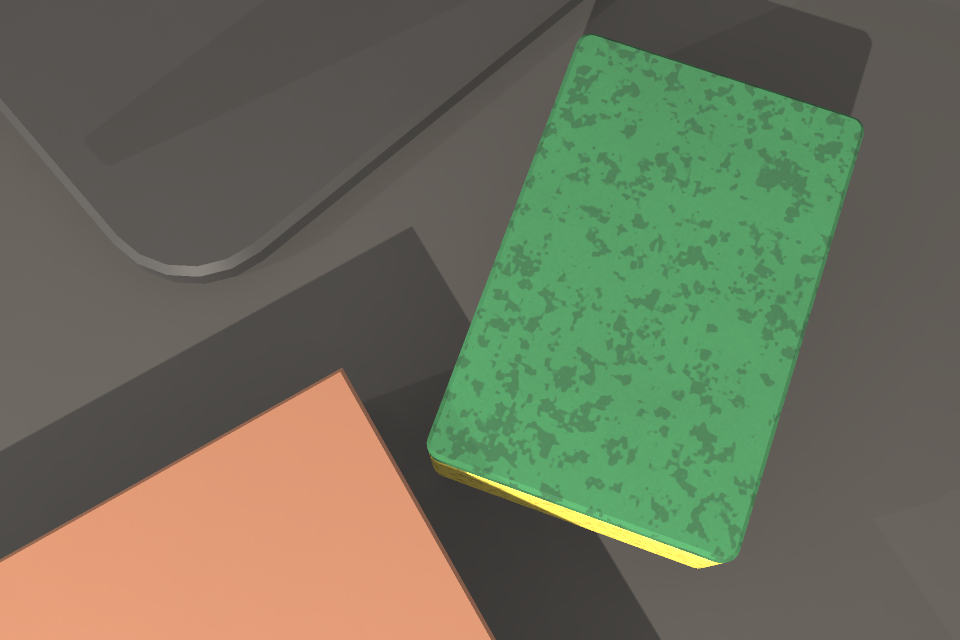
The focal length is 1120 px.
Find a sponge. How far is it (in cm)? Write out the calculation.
Position in the image: (648, 303)
Endpoints: (574, 523), (723, 75)
Size in the image = √((723 - 574)² + (523 - 75)²) = 472 px
Actual size ≈ 10.8 cm
Depth = focal length · actual size / size in the image = 1120 · 10.8 / 472 = 25.6 cm
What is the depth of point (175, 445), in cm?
26.9
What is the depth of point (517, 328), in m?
0.24
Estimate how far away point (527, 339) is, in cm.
24.2
